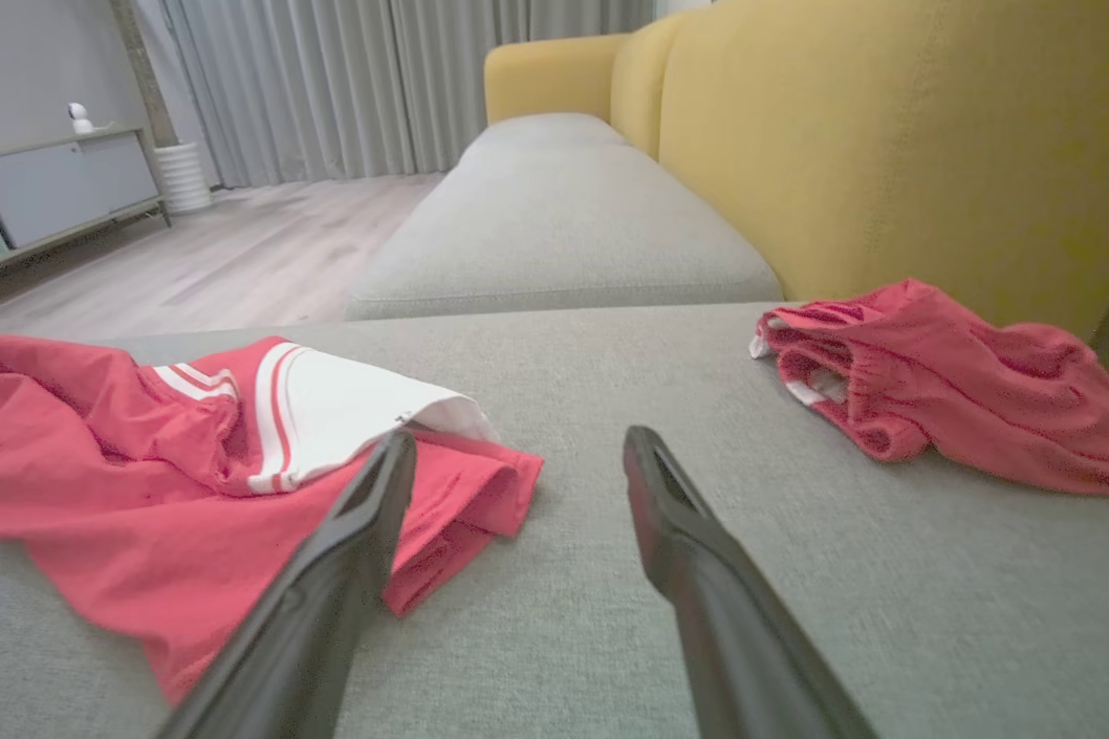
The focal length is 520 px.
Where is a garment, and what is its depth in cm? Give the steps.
Location: (156, 476)
Opposite edges: (108, 629), (278, 337)
Size in the image = √((278 − 108)² + (629 − 337)²) = 338 px
Real size ≈ 15.8 cm
Depth = focal length × real size ÷ size in the image = 520 × 15.8 ÷ 338 = 24.3 cm
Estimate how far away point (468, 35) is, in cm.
312.7
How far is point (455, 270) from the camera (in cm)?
64.1
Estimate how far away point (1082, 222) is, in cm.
46.1
